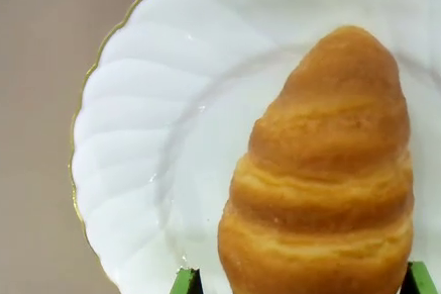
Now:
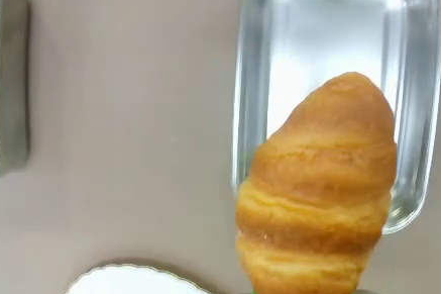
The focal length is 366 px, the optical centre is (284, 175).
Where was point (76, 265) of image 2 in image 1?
[121, 0]
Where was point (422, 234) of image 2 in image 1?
out of view
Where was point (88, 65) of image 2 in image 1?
out of view
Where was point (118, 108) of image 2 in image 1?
out of view
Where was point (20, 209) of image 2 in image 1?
out of view
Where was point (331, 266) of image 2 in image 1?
moved
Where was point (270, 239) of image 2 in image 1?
moved
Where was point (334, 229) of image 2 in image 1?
moved
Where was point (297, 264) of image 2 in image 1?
moved
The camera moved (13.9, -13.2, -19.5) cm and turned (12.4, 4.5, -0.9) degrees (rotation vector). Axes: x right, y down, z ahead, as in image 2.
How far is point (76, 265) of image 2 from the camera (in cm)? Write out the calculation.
Same point in image 1: (121, 0)
Lens distortion: too large to triangulate
Estimated depth ≈ 32.0 cm
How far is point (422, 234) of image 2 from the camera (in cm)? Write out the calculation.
Same point in image 1: out of view, so can't triangulate
Estimated depth ≈ 29.6 cm
